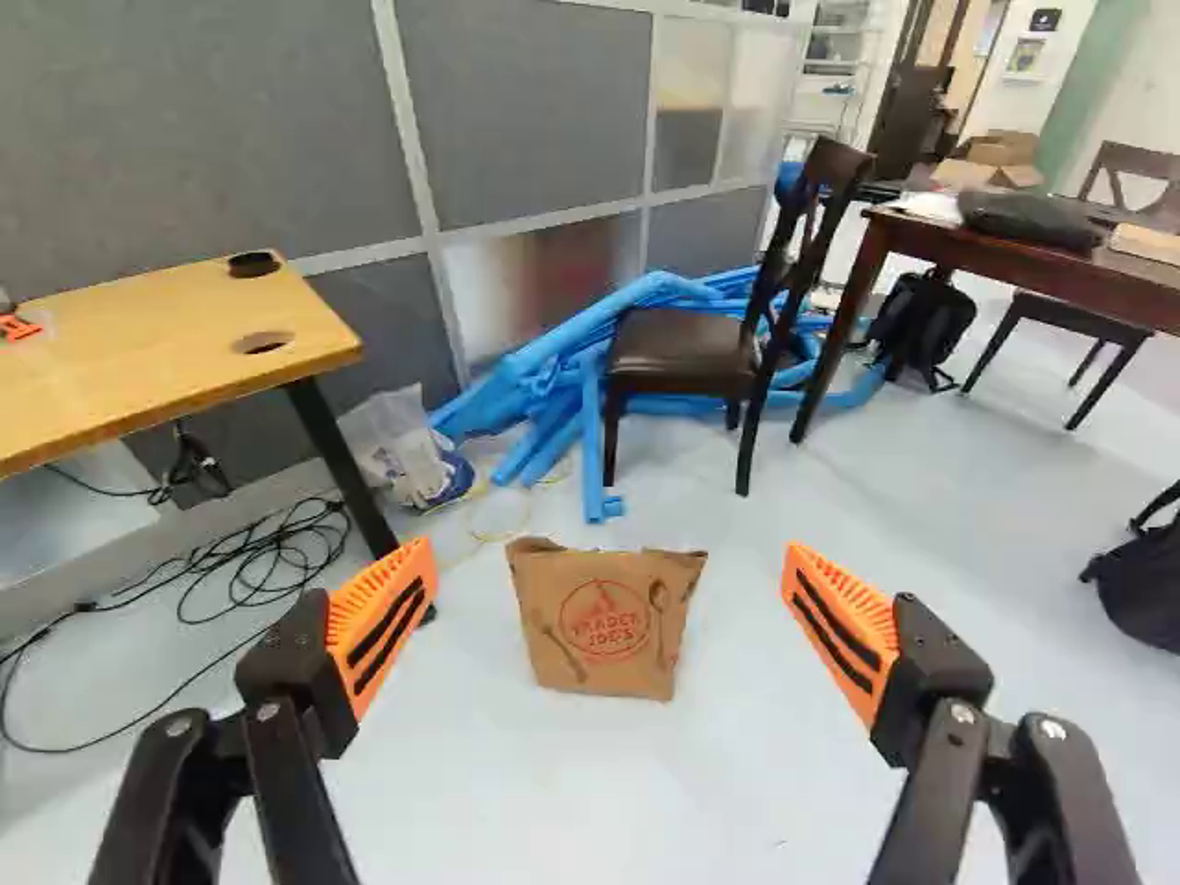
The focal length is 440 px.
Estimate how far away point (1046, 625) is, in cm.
107.9
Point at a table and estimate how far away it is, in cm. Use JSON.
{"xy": [168, 360], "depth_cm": 58.6}
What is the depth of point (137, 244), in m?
0.844
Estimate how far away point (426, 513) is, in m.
1.336
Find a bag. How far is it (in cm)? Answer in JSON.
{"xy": [607, 622], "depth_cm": 89.2}
